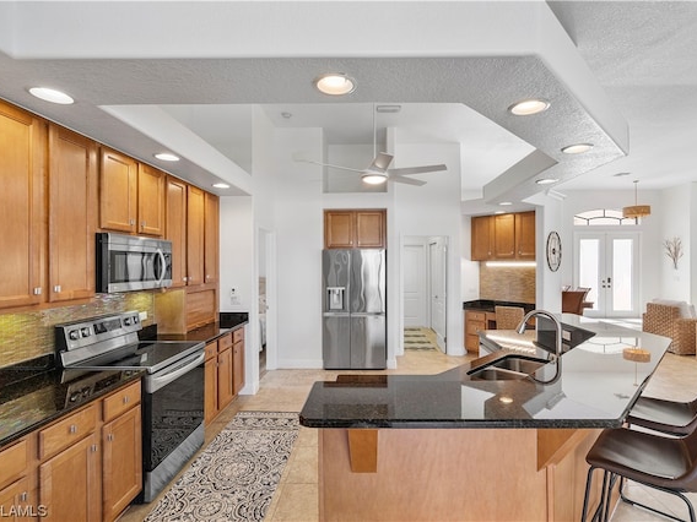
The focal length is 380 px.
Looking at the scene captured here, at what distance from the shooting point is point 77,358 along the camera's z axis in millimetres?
2441

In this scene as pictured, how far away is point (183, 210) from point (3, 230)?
66.9 inches

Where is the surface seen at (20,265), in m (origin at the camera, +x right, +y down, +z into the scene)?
(-1.63, 0.02, 1.91)

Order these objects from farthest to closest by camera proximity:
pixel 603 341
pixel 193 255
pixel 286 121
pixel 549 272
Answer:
pixel 549 272 > pixel 286 121 > pixel 193 255 > pixel 603 341

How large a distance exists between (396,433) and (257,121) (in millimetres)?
3933

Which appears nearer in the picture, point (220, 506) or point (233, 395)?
point (220, 506)

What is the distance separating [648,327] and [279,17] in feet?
25.7

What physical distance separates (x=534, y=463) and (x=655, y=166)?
21.5ft

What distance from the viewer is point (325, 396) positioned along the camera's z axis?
1.67 metres

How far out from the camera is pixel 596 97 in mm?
2022

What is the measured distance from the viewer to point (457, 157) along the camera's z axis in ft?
18.8

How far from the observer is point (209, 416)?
336cm

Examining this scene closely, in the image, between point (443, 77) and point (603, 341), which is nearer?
point (443, 77)

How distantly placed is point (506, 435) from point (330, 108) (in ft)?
13.2

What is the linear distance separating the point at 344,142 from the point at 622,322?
23.9 ft

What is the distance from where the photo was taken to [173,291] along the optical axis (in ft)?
11.4

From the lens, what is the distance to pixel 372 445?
154 cm

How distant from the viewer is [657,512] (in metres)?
2.19

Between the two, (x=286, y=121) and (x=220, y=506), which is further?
(x=286, y=121)

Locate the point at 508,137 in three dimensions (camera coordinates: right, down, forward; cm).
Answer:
(224, -172, 519)

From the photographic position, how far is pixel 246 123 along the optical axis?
4.28m

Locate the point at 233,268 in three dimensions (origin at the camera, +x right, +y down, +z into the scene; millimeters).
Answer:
(-1287, 90, 4275)

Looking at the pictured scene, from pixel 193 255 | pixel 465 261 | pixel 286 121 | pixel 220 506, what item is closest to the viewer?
pixel 220 506
